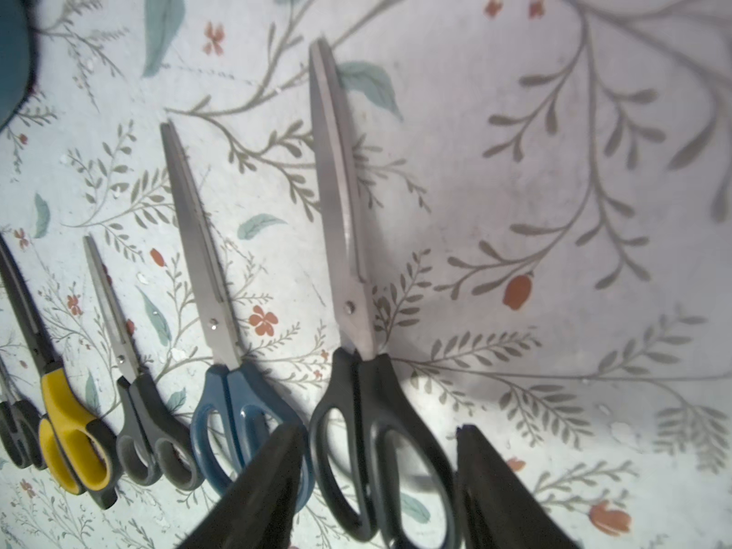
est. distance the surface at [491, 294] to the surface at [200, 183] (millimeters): 123
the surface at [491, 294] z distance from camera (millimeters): 99
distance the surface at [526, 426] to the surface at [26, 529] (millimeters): 463
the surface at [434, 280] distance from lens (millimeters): 104
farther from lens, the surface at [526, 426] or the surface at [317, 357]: surface at [317, 357]
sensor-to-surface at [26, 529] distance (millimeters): 306
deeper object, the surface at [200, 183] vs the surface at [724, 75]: surface at [200, 183]
